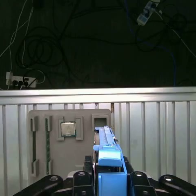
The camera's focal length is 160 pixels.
Relative to the camera, the disk at (107, 152) sits at a depth of 13.2 cm.
Relative to the camera, pixel (8, 73) sits at a depth of 122.6 cm.
Relative to the camera, the grey fixture plate at (69, 163) sits at a depth of 40.5 cm.
Relative to the camera, the processor chip at (68, 128) sits at a depth of 39.4 cm.
Relative to the camera, pixel (7, 24) sits at a depth of 126.3 cm.
Relative to the camera, pixel (148, 13) sits at a depth of 126.1 cm.
